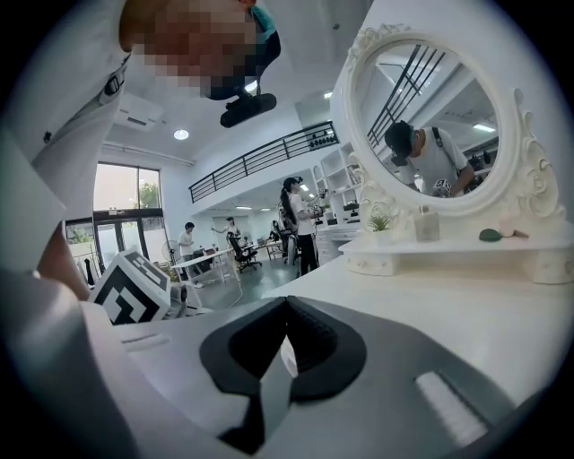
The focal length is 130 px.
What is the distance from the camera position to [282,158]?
3810mm

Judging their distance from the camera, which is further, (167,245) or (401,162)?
(167,245)

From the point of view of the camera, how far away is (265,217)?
214.90 inches

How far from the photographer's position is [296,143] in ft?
11.869

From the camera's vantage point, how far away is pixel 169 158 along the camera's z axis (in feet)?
13.344

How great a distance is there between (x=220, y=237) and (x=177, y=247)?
1965 mm

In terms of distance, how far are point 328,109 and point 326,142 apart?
1457 millimetres

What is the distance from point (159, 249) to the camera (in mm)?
3587

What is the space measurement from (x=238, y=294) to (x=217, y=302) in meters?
0.379

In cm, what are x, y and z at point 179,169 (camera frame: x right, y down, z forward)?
(-448.8, -252.1, 464.9)

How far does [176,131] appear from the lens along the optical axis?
3.277 m

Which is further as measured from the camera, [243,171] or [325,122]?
[243,171]

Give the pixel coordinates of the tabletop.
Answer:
(465,295)

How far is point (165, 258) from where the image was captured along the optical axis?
3516 mm

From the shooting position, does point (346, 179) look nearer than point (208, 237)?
Yes

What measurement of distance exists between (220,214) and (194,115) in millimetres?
4051

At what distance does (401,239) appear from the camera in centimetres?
32.1

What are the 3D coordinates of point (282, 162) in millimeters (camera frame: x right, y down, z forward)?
(-95, -1948, 3743)
